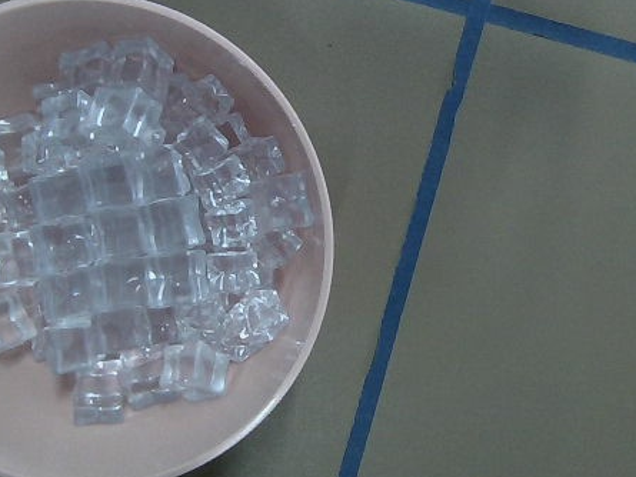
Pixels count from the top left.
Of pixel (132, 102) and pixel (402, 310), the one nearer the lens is pixel (132, 102).
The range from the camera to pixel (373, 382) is 36.5 centimeters.
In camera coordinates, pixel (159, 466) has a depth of 28.1 centimeters.
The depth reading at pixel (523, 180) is 35.3 centimeters.
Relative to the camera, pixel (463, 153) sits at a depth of 35.3 centimeters.
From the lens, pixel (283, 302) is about 31.5 centimeters away.
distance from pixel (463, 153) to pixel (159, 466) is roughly 21.4 centimeters
